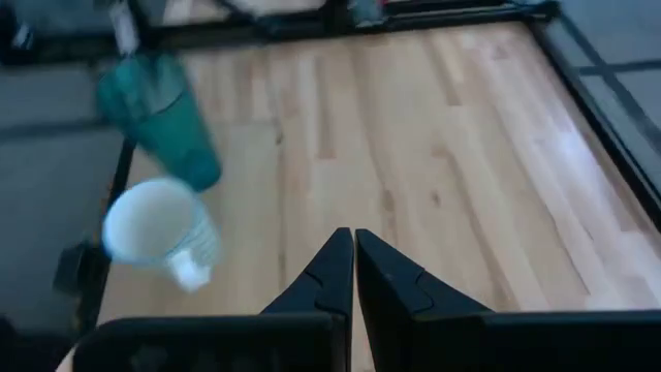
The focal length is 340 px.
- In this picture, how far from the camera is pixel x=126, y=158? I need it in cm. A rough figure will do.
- Approximately 50 cm
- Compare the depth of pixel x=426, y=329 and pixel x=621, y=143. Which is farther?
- Pixel x=621, y=143
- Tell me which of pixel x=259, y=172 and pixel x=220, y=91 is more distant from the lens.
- Pixel x=220, y=91
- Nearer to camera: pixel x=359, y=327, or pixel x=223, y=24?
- Pixel x=359, y=327
